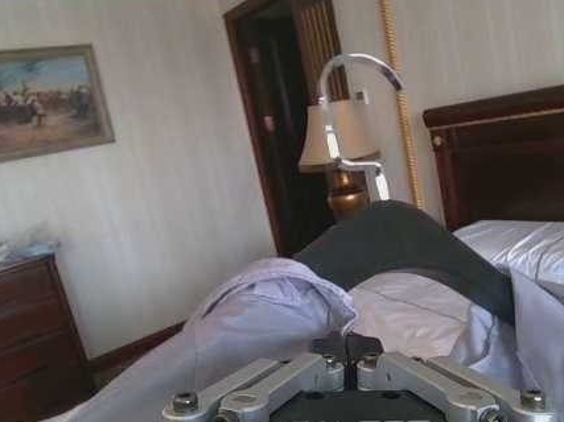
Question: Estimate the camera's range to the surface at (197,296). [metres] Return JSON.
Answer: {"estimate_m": 3.751}

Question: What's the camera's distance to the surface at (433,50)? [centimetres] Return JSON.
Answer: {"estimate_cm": 236.0}

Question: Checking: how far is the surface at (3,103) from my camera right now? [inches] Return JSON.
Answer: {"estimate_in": 121.8}

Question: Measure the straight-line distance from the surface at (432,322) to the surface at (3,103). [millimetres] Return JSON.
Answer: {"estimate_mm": 2787}

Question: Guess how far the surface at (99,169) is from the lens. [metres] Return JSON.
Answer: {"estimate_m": 3.395}

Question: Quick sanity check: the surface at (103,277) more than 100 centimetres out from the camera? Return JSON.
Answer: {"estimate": true}

